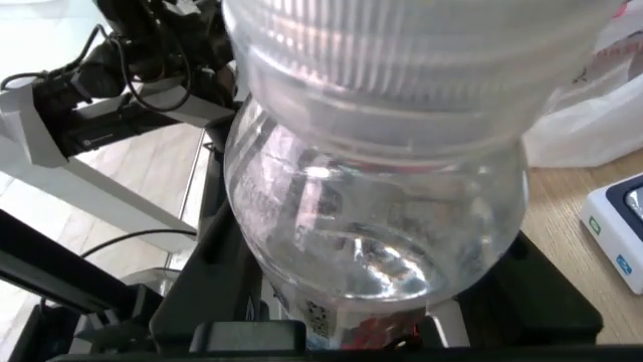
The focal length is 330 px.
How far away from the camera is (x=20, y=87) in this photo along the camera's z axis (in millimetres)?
450

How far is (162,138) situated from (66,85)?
2.24m

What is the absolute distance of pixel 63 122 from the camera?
1.581ft

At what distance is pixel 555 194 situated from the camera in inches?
16.07

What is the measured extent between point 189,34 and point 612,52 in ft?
1.77

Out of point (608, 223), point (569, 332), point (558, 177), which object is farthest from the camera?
point (558, 177)

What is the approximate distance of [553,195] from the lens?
0.41 m

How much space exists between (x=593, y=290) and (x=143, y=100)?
0.58 m

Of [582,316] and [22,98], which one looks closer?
[582,316]

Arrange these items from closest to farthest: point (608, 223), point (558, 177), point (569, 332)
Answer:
point (569, 332) < point (608, 223) < point (558, 177)

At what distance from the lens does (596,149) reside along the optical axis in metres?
0.37

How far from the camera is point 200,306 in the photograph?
0.233 ft

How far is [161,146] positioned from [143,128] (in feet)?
7.01

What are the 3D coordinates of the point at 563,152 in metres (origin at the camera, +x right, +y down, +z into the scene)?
(0.280, -0.032, 0.381)

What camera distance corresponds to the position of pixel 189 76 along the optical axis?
0.45 metres

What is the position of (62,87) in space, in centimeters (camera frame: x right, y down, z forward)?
(-36.0, -12.8, 45.2)

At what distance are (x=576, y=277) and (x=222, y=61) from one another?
503 millimetres

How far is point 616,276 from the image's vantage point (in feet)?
1.10

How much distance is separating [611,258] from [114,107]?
64.0 cm

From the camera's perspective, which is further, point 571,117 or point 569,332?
point 571,117

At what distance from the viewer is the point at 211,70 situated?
47.3 cm

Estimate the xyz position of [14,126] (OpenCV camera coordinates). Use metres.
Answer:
(-0.435, -0.076, 0.460)

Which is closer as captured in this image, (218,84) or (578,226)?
(578,226)
